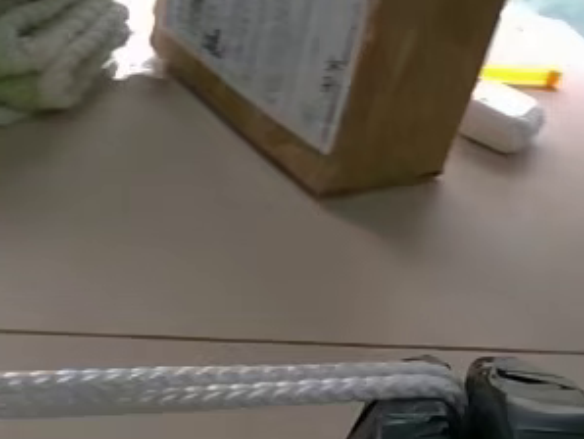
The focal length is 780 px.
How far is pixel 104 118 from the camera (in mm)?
339

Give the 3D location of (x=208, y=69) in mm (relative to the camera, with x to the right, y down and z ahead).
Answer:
(-36, -66, 364)

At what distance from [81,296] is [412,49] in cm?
16.1

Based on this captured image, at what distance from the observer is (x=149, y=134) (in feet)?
1.10

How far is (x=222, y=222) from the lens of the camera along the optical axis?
0.29m

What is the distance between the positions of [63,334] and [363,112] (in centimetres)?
14.8

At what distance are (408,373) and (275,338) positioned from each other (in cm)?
15.7

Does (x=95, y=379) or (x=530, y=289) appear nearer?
(x=95, y=379)

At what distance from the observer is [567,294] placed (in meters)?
0.30

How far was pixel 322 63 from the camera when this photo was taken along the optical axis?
1.011 feet

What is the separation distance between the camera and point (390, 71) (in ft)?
1.01

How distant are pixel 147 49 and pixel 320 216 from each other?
0.15m

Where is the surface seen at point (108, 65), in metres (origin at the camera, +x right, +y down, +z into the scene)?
(-0.083, -0.069, 0.376)

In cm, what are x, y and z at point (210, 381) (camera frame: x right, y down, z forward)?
(-0.9, 1.7, 8.2)

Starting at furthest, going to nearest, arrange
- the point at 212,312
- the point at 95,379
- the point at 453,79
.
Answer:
the point at 453,79 > the point at 212,312 > the point at 95,379

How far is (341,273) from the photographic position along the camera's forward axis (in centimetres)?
27.7

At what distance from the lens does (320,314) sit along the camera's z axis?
0.25 m

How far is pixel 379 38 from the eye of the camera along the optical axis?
0.970 feet

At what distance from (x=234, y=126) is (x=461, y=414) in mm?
290

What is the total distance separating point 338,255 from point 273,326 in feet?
0.18

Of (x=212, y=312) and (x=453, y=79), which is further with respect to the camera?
(x=453, y=79)

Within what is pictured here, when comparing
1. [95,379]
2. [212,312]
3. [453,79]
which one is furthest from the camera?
[453,79]
